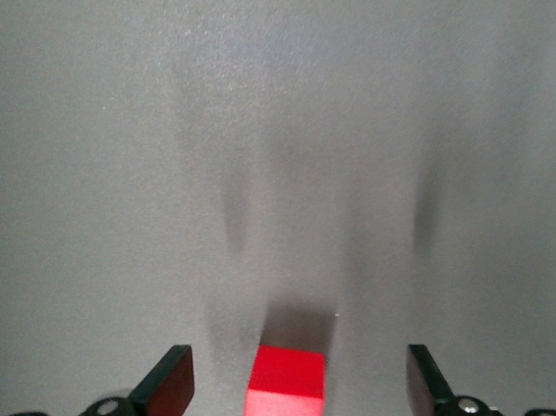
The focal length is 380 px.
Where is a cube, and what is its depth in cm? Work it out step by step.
Pixel: (285, 400)
Edge pixels: (245, 397), (322, 408)
Size in the image = √((322 − 245)² + (408 − 397)²) = 78 px
Actual size ≈ 3.4 cm
Depth = focal length × actual size ÷ size in the image = 380 × 3.4 ÷ 78 = 16.6 cm
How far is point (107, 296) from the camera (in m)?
0.186
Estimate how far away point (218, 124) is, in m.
0.165
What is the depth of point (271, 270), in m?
0.182
